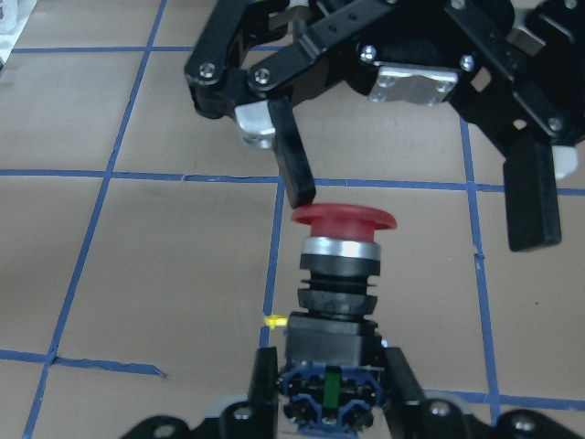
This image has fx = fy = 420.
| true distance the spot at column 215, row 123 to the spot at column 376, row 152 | 23 cm |
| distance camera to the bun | can't see any bun |
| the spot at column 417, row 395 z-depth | 12 cm |
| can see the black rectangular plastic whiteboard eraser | no |
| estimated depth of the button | 14 cm |
